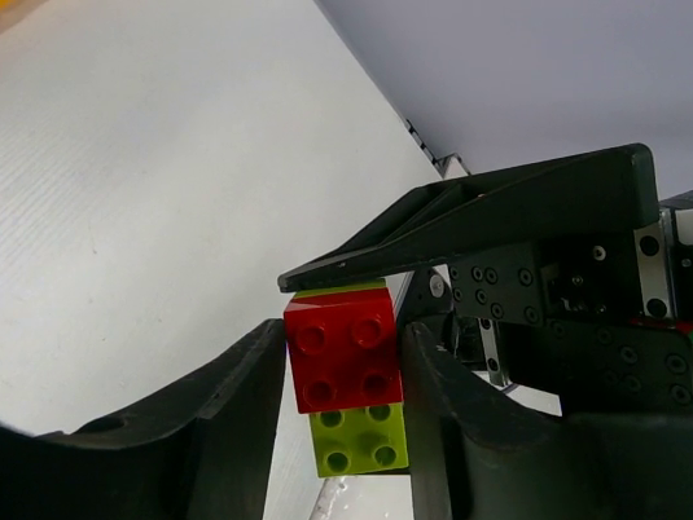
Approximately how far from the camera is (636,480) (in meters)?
0.031

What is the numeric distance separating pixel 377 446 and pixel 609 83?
0.576 m

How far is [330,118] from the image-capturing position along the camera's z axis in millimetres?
569

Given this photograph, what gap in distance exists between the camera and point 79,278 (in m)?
0.355

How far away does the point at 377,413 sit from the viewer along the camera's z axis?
6.54 inches

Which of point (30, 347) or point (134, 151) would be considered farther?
point (134, 151)

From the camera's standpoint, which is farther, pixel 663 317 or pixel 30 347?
pixel 30 347

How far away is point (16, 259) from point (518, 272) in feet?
1.024

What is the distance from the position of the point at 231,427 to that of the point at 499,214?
107 millimetres

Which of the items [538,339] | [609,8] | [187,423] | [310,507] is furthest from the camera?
[609,8]

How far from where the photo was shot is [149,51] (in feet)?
1.389

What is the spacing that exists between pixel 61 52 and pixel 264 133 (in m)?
0.181

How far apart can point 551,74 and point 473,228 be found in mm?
526

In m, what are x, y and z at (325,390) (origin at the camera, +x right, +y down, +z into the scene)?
(-0.006, 0.038, 0.149)

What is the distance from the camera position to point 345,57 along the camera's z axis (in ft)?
1.988

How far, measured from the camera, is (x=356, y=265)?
173 mm

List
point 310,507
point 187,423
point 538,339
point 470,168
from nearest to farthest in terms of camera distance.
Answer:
point 187,423 < point 538,339 < point 310,507 < point 470,168

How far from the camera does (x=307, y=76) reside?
1.817ft

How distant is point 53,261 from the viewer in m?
0.346

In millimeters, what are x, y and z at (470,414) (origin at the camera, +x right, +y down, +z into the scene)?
(20, 25, 80)

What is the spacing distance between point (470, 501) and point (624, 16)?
24.12 inches

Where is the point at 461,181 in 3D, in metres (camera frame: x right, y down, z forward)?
(0.045, -0.031, 0.199)

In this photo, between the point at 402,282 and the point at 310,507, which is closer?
the point at 310,507
